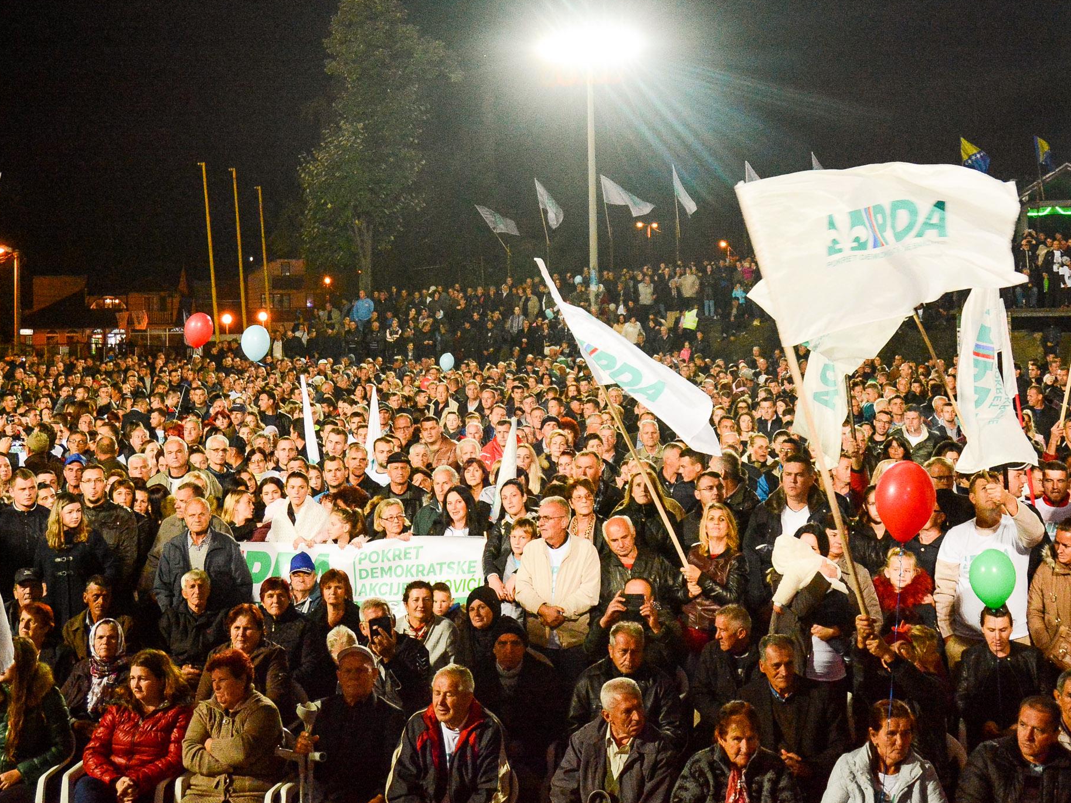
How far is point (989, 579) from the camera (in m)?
6.16
